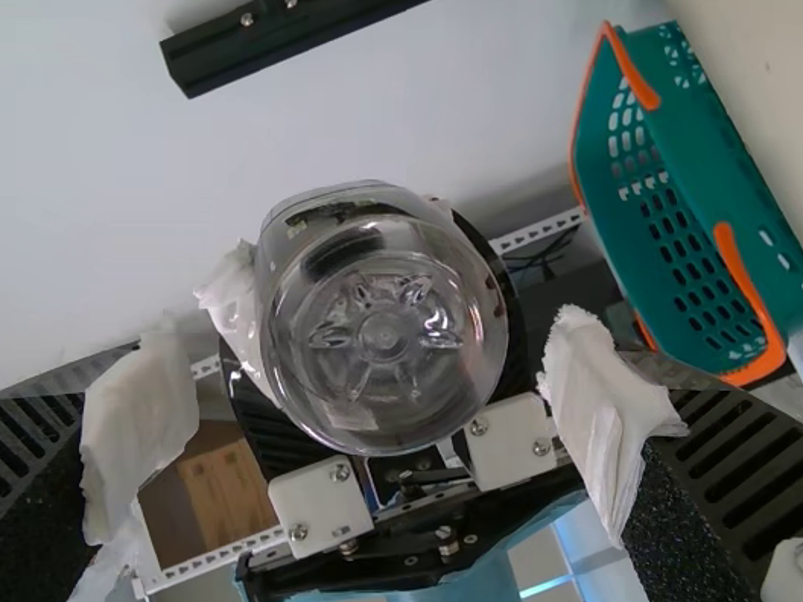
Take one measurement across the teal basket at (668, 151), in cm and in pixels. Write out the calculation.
True size ≈ 38.8 cm
Edge pixels: (593, 53), (768, 373)
Size in the image = √((768 - 593)² + (373 - 53)²) = 365 px
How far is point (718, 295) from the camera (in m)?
0.727
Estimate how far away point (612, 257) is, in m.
0.778
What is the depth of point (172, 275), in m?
1.017
